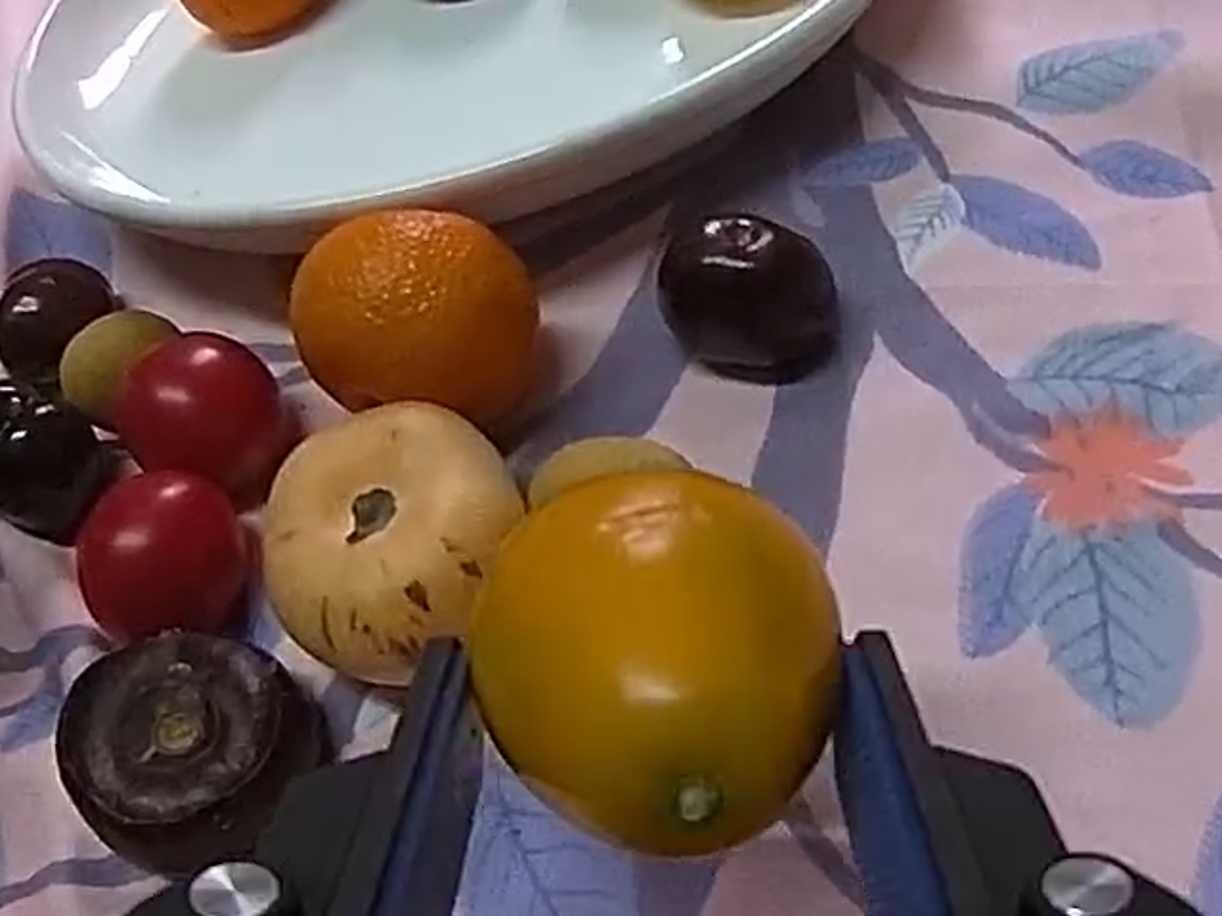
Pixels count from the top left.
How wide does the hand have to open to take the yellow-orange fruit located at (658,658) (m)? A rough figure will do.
approx. 0.04 meters
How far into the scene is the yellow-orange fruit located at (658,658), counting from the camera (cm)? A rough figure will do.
approx. 10 centimeters
